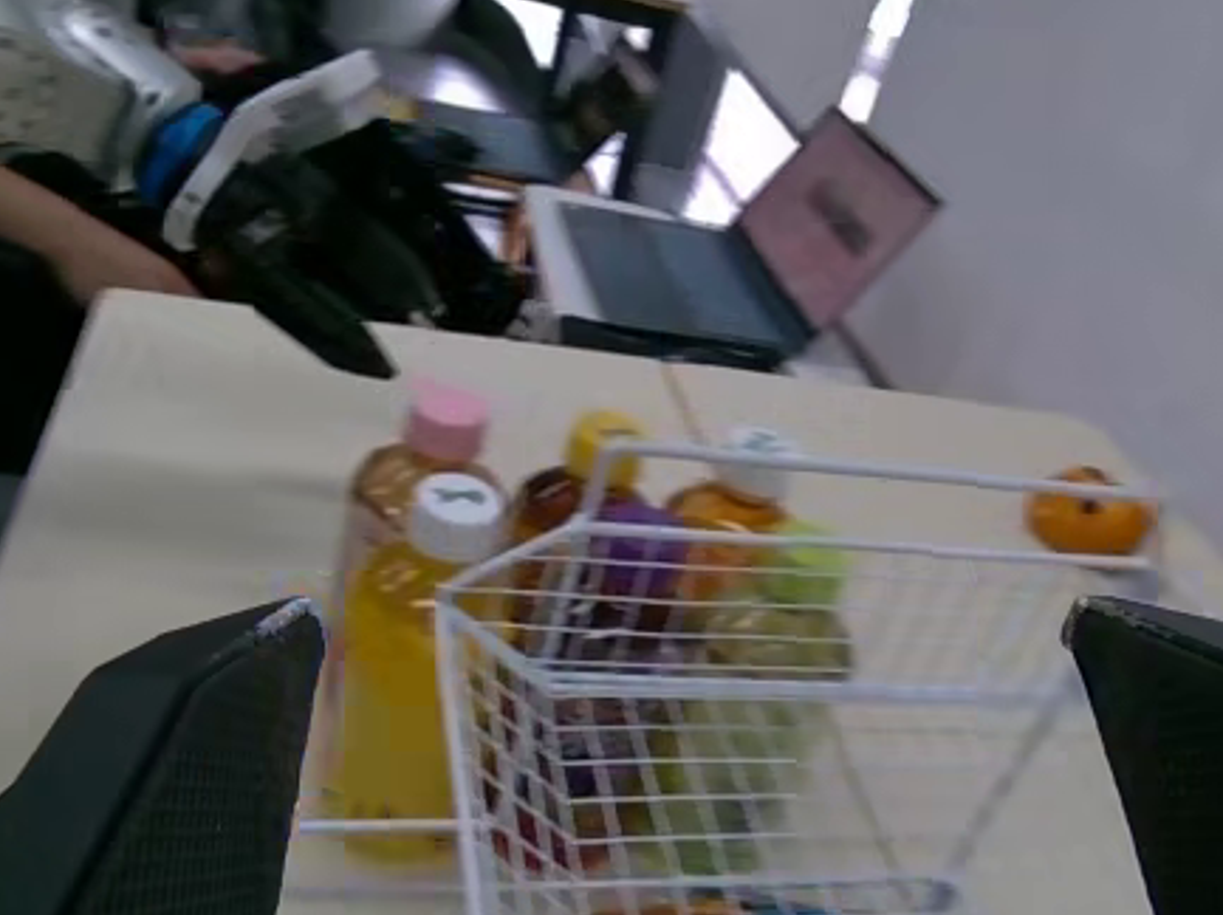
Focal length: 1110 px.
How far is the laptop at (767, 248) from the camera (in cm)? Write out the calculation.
Physical size ≈ 36.0 cm
Edge pixels: (599, 307), (930, 191)
Size in pixels = √((930 − 599)² + (307 − 191)²) = 351 px
Distance = focal length × physical size / size in pixels = 1110 × 36.0 / 351 = 113.8 cm
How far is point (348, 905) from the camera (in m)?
0.413
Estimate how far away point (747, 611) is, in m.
0.409
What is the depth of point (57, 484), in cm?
55.5
